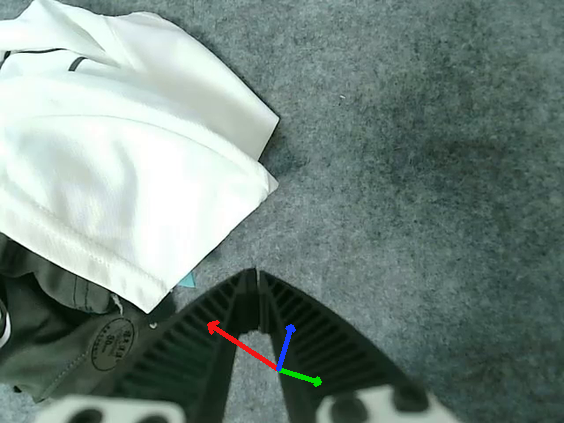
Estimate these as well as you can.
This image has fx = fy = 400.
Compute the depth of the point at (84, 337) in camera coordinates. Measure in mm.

225

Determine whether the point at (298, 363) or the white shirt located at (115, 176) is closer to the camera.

point at (298, 363)

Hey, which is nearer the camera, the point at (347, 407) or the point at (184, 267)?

point at (347, 407)

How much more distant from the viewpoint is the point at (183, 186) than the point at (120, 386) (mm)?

121

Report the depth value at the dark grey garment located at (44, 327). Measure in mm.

224

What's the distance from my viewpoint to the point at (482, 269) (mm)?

236

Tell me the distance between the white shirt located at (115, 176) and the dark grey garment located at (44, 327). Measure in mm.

101

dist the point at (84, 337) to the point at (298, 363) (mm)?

181

